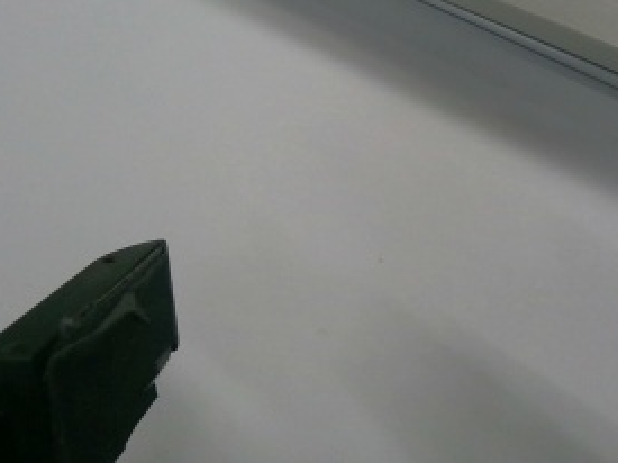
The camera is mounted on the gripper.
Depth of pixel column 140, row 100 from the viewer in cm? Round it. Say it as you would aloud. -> twenty-one centimetres
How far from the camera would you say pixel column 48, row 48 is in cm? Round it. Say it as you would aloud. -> twenty-four centimetres
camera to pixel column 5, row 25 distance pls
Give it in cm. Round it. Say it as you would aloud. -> twenty-five centimetres
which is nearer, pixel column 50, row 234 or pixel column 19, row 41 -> pixel column 50, row 234
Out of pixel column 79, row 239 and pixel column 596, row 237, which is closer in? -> pixel column 596, row 237
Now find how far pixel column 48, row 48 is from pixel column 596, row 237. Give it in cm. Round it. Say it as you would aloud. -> twenty-five centimetres
